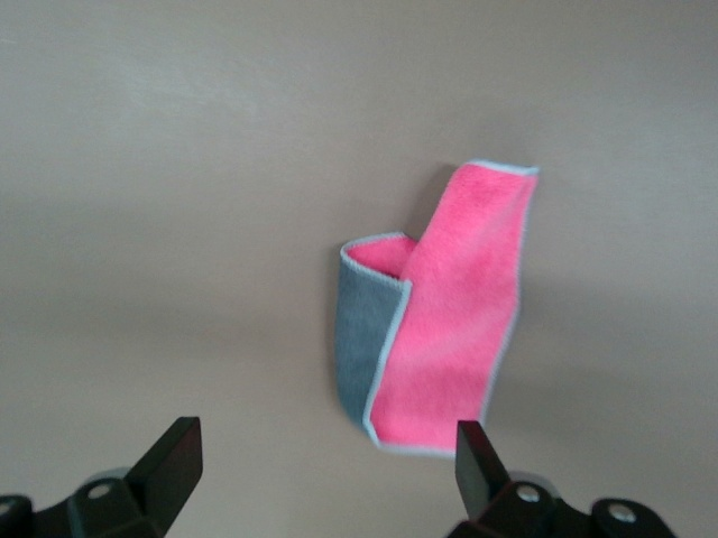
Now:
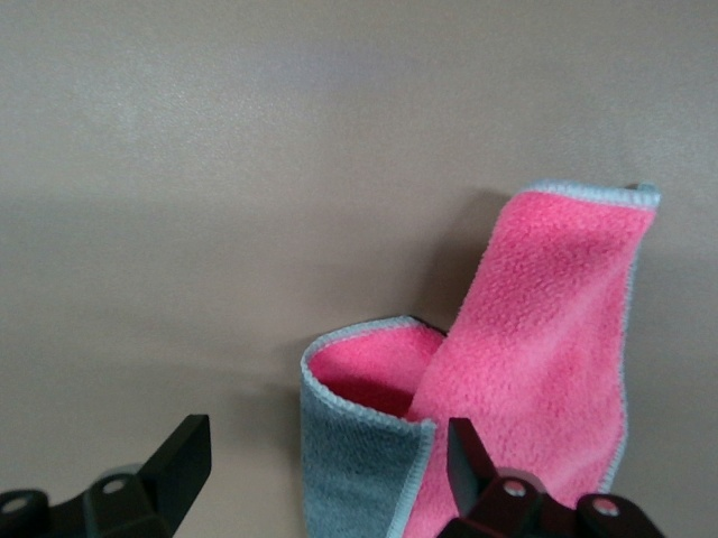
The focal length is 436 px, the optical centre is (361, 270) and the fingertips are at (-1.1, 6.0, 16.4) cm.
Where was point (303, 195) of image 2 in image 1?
[347, 160]
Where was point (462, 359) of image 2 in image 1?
[428, 249]
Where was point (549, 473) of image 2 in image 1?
[471, 319]
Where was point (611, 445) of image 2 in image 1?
[509, 311]
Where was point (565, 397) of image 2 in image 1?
[482, 277]
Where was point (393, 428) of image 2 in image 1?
[389, 284]
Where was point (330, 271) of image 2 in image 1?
[359, 204]
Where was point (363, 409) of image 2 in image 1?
[374, 272]
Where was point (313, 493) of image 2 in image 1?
[341, 326]
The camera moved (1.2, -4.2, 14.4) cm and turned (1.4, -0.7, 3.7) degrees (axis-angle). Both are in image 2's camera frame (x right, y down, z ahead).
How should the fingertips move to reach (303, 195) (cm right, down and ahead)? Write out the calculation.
In image 1: (347, 160)
Lens distortion: small
Corrected for the turn = (347, 160) rotated by (-1.4, 0.7, -3.7) degrees = (346, 172)
Disparity in x = 346 − 303 = 43 px
Pixels from centre = 346 − 361 = -15 px
Depth = (focal length × move right − pixels from centre × move ahead) / disparity = (436 × 1.2 − (-15) × 14.4) / 43 = (523.2 − (-216)) / 43 = 739.2 / 43 = 17.2 cm
Right of the camera = (x − centre x) × depth / focal length = (303 − 361) × 17.2 / 436 = -2.3 cm
Down from the camera = (y − centre y) × depth / focal length = (195 − 270) × 17.2 / 436 = -3.0 cm
From the fingertips = (right, down, depth) − fingertips = (-2.3, -3.0, 17.2) − (-1.1, 6.0, 16.4) = (-1.2, -9.0, 0.8) cm
Between the fingers? no
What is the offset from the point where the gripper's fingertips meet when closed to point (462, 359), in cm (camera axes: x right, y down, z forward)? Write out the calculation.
In image 1: (428, 249)
Lens distortion: small
Corrected for the turn = (428, 249) rotated by (-1.4, 0.7, -3.7) degrees = (432, 255)
Disparity in y = 255 − 359 = -104 px
Pixels from centre = 255 − 270 = -15 px
Depth = (focal length × move down − pixels from centre × move ahead) / disparity = (436 × (-4.2) − (-15) × 14.4) / (-104) = (-1831.2 − (-216)) / (-104) = -1615.2 / (-104) = 15.5 cm
Right of the camera = (x − centre x) × depth / focal length = (462 − 361) × 15.5 / 436 = 3.6 cm
Down from the camera = (y − centre y) × depth / focal length = (359 − 270) × 15.5 / 436 = 3.2 cm
From the fingertips = (right, down, depth) − fingertips = (3.6, 3.2, 15.5) − (-1.1, 6.0, 16.4) = (4.7, -2.8, -0.9) cm
Between the fingers? no
